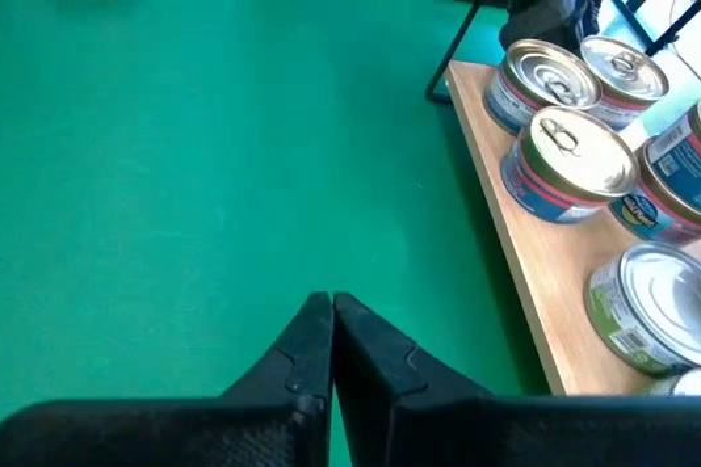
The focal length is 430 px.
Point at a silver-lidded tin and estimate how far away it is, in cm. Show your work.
Location: (570, 171)
Opposite edges: (523, 132), (609, 201)
Size in the image = √((609 − 523)² + (201 − 132)²) = 110 px
True size ≈ 7.5 cm
Depth = focal length × true size / size in the image = 430 × 7.5 / 110 = 29.3 cm
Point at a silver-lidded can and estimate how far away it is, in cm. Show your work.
Location: (646, 287)
Opposite edges: (645, 243), (645, 373)
Size in the image = 373 − 243 = 130 px
True size ≈ 8.8 cm
Depth = focal length × true size / size in the image = 430 × 8.8 / 130 = 29.1 cm
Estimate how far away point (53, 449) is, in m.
0.036
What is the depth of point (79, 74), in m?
0.370
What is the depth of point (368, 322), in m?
0.086
